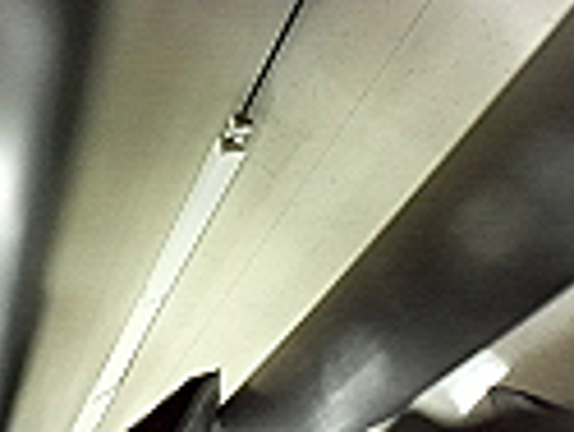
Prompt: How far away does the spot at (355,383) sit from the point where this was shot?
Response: Approx. 15.2 cm.

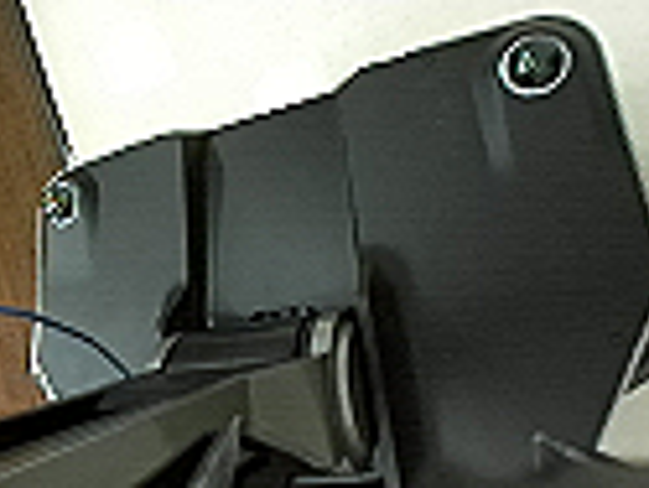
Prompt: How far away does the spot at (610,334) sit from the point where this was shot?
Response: Approx. 35.7 cm.

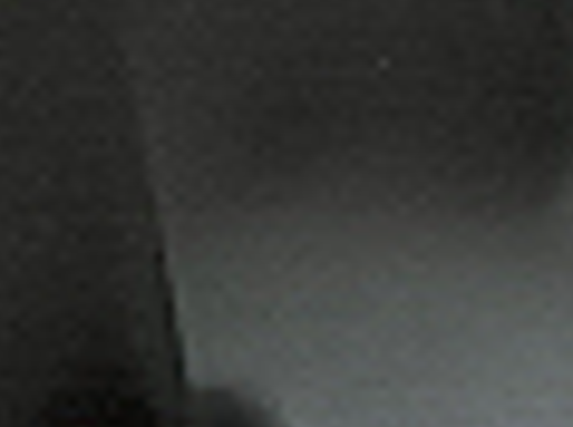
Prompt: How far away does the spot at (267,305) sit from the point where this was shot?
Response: Approx. 30.9 cm.

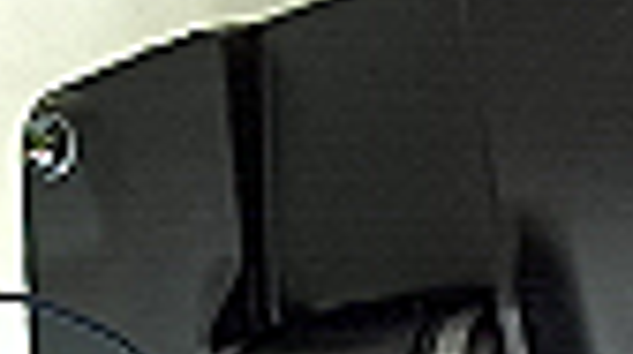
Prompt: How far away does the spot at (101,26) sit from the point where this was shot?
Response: Approx. 94.9 cm.

